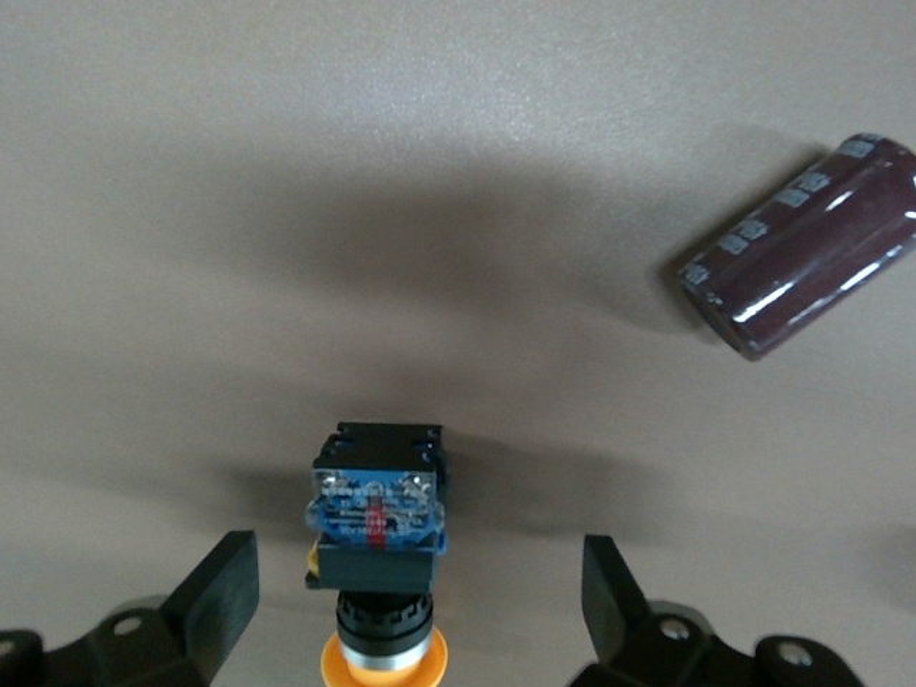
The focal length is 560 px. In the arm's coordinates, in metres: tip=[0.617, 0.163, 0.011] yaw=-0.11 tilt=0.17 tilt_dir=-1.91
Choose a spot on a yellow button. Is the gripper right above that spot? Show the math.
Yellow button: pixel (375, 553)
Spot straight below the gripper: (425, 547)
Offset right in the image: about -0.012 m
Offset up in the image: about 0.008 m
Image right, in the arm's axes = (cos(yaw), sin(yaw)) = (cos(-0.11), sin(-0.11)) = (0.994, -0.110)
Image up, in the arm's axes = (-sin(yaw), cos(yaw)) = (0.110, 0.994)
Move = offset right * image right + offset up * image up = -0.012 * (0.994, -0.110) + 0.008 * (0.110, 0.994) = (-0.011, 0.009) m
New position = tip + move = (0.617, 0.163) + (-0.011, 0.009) = (0.606, 0.172) m
Distance to move = sqrt((-0.011)^2 + 0.009^2) = 0.014 m
Lined up (within 0.02 m)? 0.014 < 0.02, so yes
